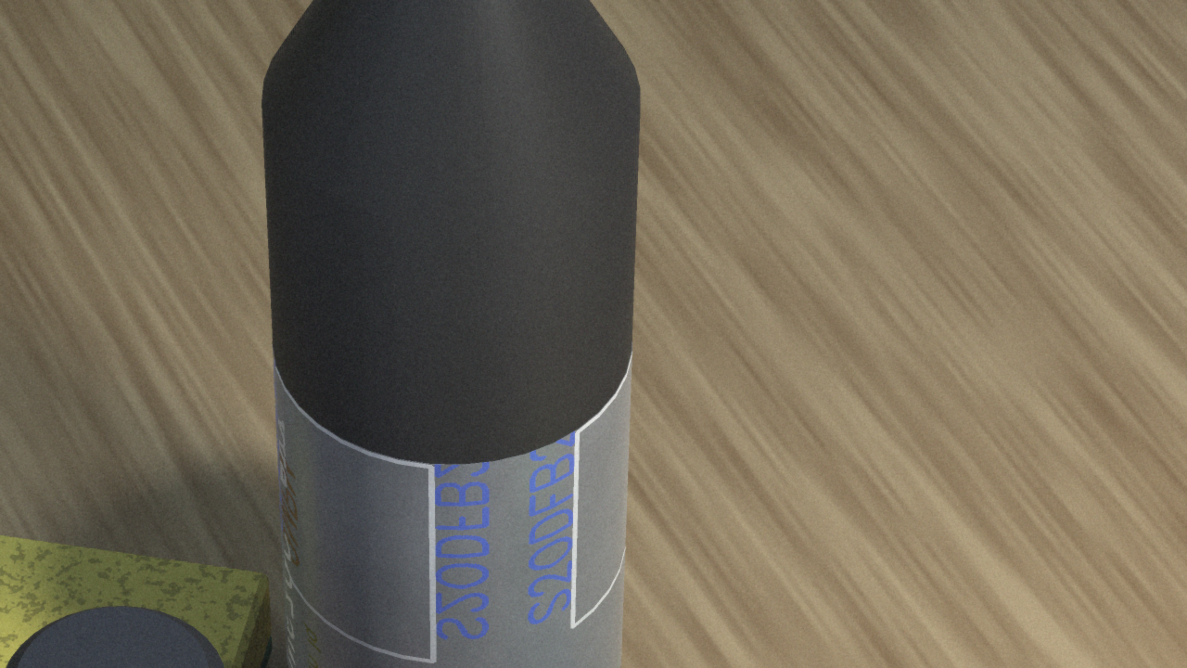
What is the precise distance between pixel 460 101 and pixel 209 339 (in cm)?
32.9

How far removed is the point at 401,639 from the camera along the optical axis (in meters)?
1.055

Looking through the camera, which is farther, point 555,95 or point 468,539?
point 468,539

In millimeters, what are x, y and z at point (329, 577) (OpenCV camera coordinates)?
(-65, 60, 1054)

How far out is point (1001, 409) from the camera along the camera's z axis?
1247 mm

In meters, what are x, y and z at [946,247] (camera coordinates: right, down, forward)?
(0.107, -0.026, 1.297)

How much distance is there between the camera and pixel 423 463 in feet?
3.314

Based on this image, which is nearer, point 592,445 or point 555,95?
point 555,95

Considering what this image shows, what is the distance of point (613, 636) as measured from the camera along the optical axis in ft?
3.593

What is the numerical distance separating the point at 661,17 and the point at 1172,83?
165 mm

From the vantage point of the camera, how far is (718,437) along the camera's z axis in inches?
48.68

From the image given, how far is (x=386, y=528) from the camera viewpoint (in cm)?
102.9

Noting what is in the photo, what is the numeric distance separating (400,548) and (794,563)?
0.198 meters

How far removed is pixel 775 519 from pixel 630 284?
213 millimetres

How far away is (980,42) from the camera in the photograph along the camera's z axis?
1.367 m

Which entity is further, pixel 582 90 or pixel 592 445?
pixel 592 445

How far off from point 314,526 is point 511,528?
0.052 m

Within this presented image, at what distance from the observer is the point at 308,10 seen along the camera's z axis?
38.54 inches

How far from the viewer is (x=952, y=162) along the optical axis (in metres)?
1.325

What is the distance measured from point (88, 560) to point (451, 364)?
0.205 m

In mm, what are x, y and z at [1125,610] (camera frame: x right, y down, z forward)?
(149, 77, 1191)
